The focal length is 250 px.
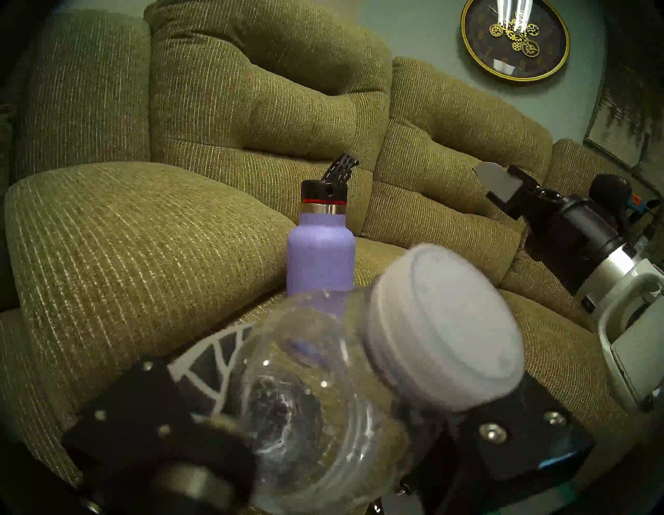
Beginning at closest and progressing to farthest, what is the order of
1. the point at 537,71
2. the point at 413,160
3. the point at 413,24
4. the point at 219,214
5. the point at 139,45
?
the point at 219,214
the point at 139,45
the point at 413,160
the point at 537,71
the point at 413,24

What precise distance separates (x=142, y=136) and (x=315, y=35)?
18.82 inches

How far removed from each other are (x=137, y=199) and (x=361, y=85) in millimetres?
728

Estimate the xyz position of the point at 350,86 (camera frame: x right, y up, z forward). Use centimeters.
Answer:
(6.0, 50.6, 70.8)

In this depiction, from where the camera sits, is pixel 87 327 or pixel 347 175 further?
pixel 347 175

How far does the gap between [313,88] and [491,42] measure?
3.759 ft

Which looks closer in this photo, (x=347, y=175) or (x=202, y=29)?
(x=347, y=175)

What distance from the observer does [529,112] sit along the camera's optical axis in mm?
1093

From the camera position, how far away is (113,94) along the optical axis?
375mm

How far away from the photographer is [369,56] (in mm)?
688

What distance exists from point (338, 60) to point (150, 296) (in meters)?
0.754

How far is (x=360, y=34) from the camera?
65.9 cm

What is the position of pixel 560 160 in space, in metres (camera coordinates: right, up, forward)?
(0.897, 0.373, 0.821)

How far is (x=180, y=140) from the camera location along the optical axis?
1.530 feet

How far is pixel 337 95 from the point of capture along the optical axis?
0.715 meters

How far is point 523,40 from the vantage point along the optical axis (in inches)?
37.24

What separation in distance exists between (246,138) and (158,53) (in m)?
0.263

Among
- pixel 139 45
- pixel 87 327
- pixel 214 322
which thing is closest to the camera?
pixel 87 327

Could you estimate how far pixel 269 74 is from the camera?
0.544 meters

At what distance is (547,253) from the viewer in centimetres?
21.0

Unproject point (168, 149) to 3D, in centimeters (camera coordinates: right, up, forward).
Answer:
(-32.7, 21.5, 46.9)

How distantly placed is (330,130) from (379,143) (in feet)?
0.680

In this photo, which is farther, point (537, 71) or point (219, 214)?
point (537, 71)
